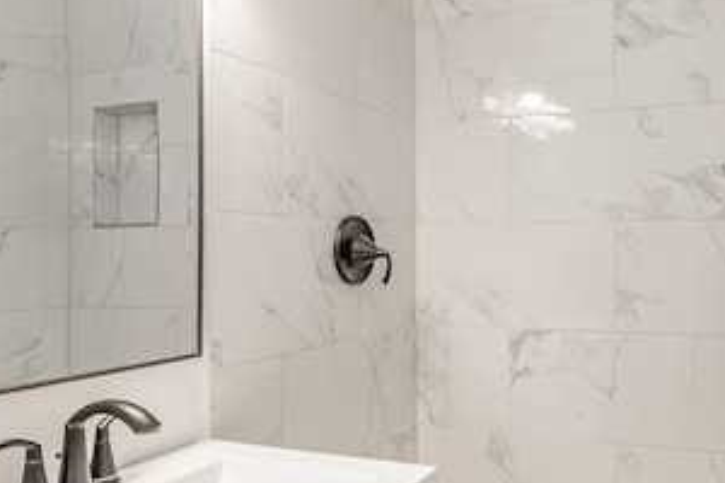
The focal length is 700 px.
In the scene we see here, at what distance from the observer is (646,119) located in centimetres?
189

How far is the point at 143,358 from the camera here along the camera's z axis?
4.44ft

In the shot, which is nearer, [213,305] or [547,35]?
[213,305]

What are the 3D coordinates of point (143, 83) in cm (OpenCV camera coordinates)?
(-39, -29, 136)

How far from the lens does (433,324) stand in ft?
7.39

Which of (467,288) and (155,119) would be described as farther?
(467,288)

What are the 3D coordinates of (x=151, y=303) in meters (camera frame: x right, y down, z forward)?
(-0.38, 0.11, 1.37)

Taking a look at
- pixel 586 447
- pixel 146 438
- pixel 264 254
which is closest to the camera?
pixel 146 438

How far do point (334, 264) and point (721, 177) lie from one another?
107cm

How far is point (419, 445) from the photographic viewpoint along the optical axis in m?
2.28

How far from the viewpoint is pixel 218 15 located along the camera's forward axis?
1.52 metres

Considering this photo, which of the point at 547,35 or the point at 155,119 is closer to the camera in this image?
the point at 155,119

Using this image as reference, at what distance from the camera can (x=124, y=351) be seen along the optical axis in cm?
132

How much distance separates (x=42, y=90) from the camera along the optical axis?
3.92 ft

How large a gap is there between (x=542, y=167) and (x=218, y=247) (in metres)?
1.02

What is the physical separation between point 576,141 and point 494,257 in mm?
435

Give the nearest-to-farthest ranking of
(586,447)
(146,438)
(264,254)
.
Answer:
(146,438)
(264,254)
(586,447)

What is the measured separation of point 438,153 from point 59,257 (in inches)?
50.2

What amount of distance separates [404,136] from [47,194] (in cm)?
121

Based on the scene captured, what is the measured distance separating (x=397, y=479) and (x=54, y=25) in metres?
0.92

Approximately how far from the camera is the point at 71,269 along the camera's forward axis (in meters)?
1.25

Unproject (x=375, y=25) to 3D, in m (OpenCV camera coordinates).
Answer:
(0.05, -0.63, 2.06)

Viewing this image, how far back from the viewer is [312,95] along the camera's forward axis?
5.89 ft
